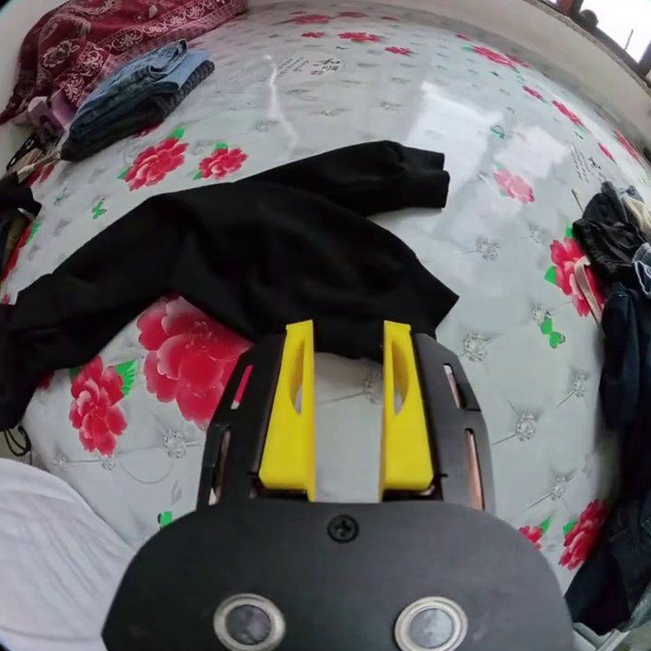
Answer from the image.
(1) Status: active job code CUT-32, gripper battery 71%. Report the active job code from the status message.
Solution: The active job code is CUT-32.
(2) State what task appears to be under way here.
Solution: A gripper seems to be handling or folding clothes laid out on a flat surface.
(3) Depth reading at pixel [480, 180]?
Solution: roughly 37 cm
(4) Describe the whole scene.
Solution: A black gripper with yellow fingers points toward a black long-sleeved garment spread on a pale, shiny surface printed with red flowers. A stack of folded denim and a dark red patterned cloth are at the upper left, and more dark clothes are piled along the right side. Part of a bright window shows at the upper right corner.
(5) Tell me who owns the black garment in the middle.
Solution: Can't tell from the photo.
